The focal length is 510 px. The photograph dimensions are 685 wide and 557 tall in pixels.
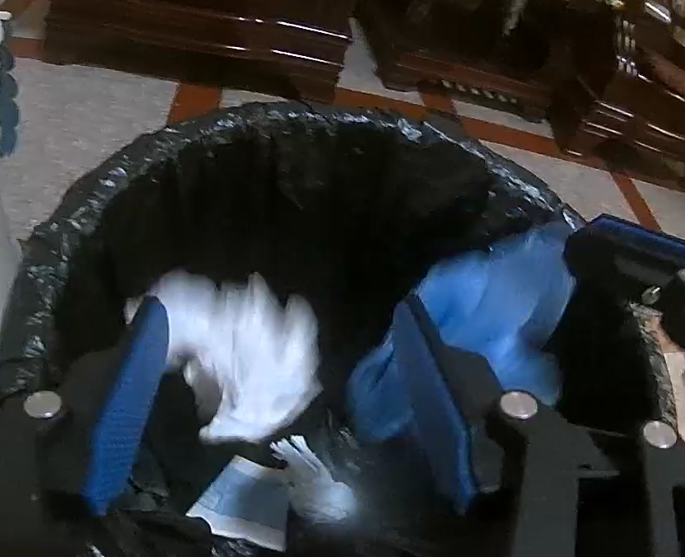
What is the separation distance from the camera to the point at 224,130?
0.259 metres

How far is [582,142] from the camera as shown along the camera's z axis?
153.6cm

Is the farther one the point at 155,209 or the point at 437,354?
the point at 155,209

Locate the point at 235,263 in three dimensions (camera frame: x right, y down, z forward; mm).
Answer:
(-66, -9, 311)

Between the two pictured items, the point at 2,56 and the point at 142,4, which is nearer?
the point at 2,56

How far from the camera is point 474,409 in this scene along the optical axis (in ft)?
0.265

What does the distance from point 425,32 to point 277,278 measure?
4.136ft

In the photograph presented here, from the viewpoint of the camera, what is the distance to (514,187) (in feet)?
1.034

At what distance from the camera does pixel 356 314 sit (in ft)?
1.245

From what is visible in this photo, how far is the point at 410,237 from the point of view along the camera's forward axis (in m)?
0.345

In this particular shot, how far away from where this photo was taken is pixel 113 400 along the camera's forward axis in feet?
0.265

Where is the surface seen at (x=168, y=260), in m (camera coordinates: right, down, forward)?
(-0.094, -0.008, 0.265)

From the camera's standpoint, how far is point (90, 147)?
3.098 ft

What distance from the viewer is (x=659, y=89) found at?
1406 mm

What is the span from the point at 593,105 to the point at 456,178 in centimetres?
142.0

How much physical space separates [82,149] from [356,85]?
0.822 m

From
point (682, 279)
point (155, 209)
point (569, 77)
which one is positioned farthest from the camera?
point (569, 77)

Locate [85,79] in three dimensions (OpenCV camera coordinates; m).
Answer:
(-0.643, -0.483, 1.079)

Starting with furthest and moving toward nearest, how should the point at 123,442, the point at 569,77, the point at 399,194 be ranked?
the point at 569,77 > the point at 399,194 > the point at 123,442

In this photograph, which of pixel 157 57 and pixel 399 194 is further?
pixel 157 57

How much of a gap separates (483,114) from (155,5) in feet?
3.495

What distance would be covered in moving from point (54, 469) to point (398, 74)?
5.048 feet

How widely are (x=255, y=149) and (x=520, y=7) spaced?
6.508 ft
